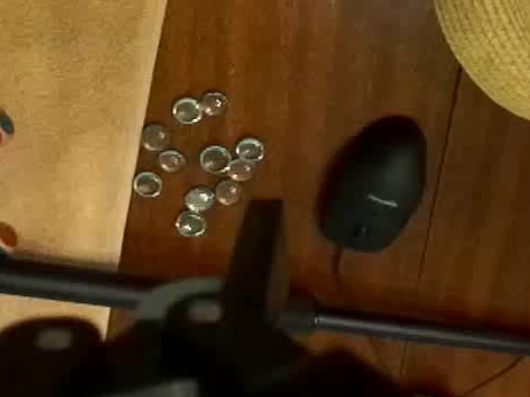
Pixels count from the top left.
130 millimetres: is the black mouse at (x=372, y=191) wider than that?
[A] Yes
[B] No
B
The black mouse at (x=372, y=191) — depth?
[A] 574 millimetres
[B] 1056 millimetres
A
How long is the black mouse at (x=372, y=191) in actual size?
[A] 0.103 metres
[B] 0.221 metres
A
